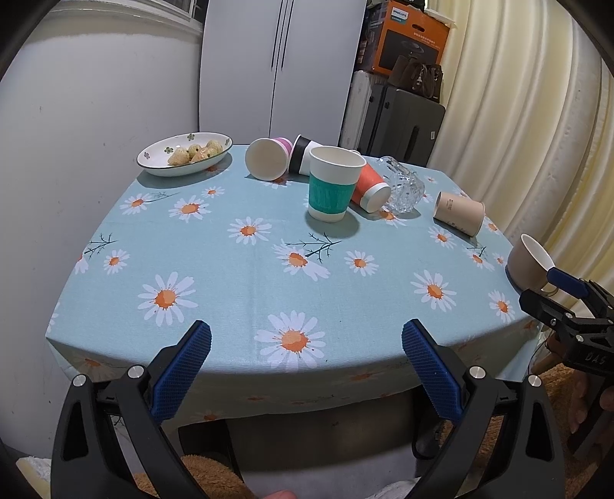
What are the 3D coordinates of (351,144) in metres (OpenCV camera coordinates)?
(0.294, -0.772, 1.489)

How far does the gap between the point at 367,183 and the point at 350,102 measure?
1.436 meters

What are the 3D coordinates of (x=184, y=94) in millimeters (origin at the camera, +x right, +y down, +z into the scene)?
(-732, -960, 1015)

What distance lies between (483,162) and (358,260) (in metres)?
1.068

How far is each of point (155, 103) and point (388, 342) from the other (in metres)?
1.205

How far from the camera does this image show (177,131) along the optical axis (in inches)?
42.07

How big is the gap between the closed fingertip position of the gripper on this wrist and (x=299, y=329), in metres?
0.086

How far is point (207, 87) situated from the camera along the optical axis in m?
1.156

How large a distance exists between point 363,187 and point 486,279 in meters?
0.250

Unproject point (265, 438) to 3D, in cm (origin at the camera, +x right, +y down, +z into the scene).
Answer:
(-10.4, 43.4, 44.1)

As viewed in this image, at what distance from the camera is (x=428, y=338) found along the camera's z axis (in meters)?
0.088

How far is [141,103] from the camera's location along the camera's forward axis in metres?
0.616

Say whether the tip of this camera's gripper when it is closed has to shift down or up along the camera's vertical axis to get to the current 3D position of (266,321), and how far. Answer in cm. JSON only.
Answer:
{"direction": "down", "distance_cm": 2.5}

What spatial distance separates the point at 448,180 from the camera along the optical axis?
1.930 ft

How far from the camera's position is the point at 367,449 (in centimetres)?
43.9

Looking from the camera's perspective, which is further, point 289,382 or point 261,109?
point 261,109

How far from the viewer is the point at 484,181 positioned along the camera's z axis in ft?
2.848

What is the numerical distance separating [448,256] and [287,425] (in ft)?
1.692

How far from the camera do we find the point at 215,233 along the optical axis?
28.4 cm

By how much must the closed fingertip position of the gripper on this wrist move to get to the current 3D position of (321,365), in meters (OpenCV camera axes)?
(0.011, 0.058, 0.057)

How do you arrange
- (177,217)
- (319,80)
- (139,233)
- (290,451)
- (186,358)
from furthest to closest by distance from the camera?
(319,80), (290,451), (177,217), (139,233), (186,358)

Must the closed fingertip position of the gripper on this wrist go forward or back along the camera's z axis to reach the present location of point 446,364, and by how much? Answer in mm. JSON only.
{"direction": "back", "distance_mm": 60}

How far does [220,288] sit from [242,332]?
0.055 metres

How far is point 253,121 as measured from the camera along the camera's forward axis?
1.407 m

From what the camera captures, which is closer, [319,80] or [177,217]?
[177,217]

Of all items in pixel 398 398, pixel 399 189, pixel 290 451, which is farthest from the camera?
pixel 398 398

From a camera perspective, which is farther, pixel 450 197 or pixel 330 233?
pixel 450 197
